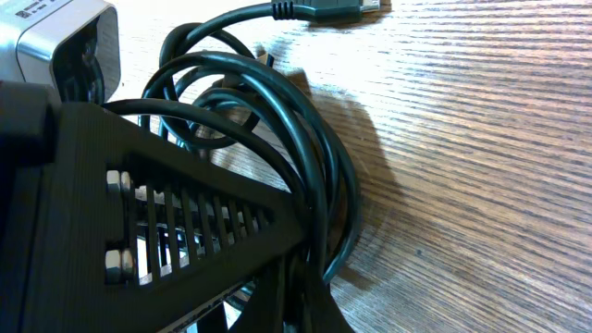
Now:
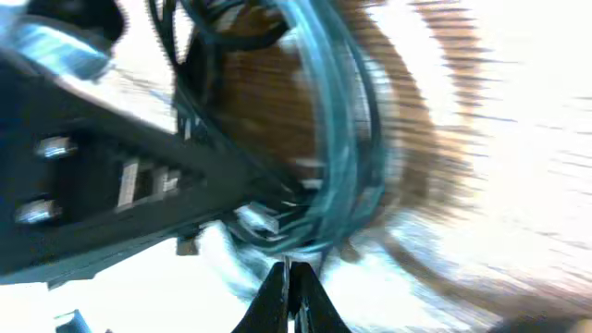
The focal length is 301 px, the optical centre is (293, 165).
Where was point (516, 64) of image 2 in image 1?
[506, 156]
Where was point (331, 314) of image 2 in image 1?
on the gripper
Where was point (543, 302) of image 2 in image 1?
out of view
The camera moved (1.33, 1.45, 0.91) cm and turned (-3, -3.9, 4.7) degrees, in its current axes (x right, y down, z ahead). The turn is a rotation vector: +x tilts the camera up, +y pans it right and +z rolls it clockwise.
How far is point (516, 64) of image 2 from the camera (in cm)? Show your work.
Match in image 1: (506, 156)
Lens distortion: small
Corrected for the turn = (506, 156) rotated by (3, 3.9, -4.7) degrees = (537, 120)
Parallax in y = 120 − 64 = 56 px
Pixels from centre = 120 − 165 = -45 px
Depth = (focal length × move down − pixels from centre × move ahead) / parallax = (301 × 1.45 − (-45) × 0.91) / 56 = (436.45 − (-40.95)) / 56 = 477.4 / 56 = 8.5 cm
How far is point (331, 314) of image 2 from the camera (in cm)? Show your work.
Match in image 1: it moves with the camera, so can't triangulate
Depth by eye ≈ 6.1 cm
